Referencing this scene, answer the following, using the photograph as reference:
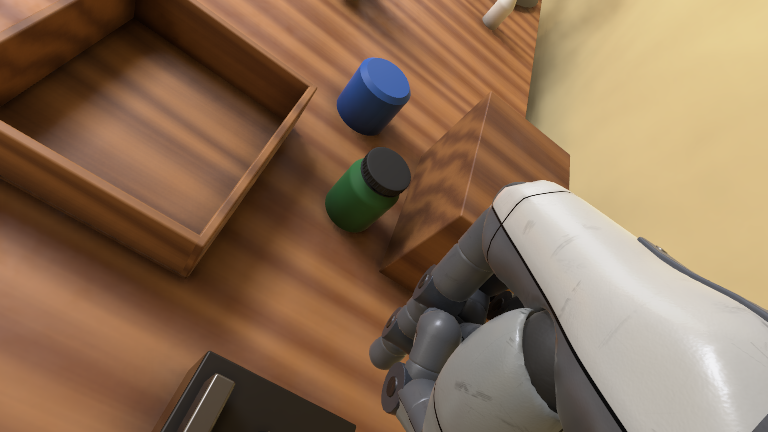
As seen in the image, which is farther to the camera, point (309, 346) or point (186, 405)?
point (309, 346)

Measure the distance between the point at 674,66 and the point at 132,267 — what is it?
852mm

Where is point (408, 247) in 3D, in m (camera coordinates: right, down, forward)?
(0.025, 0.032, 0.442)

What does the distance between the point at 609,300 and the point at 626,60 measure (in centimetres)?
98.2

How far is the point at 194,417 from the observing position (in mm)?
244

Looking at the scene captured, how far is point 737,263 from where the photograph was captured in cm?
46.8

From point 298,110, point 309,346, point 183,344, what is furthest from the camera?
point 298,110

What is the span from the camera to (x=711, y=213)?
0.528 m

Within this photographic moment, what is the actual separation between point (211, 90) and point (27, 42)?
15.8 cm

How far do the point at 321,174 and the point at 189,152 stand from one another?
141 mm

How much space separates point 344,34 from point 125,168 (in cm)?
38.1

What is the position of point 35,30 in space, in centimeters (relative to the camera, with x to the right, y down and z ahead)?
(-26.4, -14.0, 33.3)

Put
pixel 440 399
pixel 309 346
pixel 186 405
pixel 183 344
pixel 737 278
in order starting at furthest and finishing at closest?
pixel 737 278, pixel 309 346, pixel 183 344, pixel 186 405, pixel 440 399

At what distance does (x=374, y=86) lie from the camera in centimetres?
51.1

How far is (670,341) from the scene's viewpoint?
0.069m

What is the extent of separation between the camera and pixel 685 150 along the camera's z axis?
2.033ft

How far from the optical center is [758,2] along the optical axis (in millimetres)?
662

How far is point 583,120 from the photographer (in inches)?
35.44

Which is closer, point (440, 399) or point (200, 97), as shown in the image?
point (440, 399)

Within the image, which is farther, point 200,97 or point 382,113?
point 382,113

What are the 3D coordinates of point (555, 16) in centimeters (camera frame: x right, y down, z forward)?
(54.9, -63.8, 140.8)

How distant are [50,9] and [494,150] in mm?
398

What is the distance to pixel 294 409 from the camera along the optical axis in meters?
0.302
